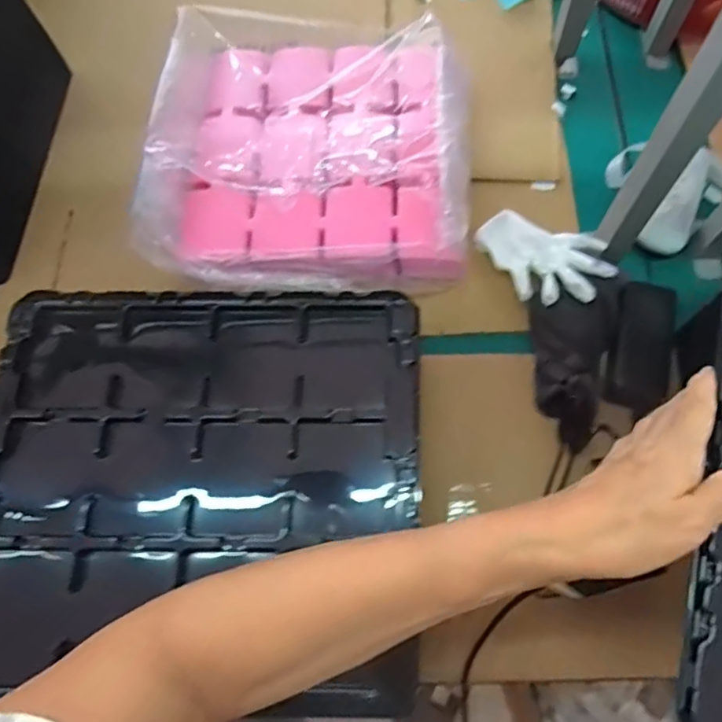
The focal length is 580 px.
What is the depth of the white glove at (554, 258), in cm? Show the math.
Endpoints: (475, 231), (617, 275)
Real size ~ 16.5 cm
Apparent size = sqrt((617 - 475)**2 + (275 - 231)**2) = 149 px
Distance from the camera = focal length * real size / apparent size = 580 * 16.5 / 149 = 64.2 cm
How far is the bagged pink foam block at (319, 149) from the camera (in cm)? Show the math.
Endpoints: (140, 160), (470, 160)
Real size ~ 37.7 cm
Apparent size = 470 - 140 = 330 px
Distance from the camera = focal length * real size / apparent size = 580 * 37.7 / 330 = 66.3 cm
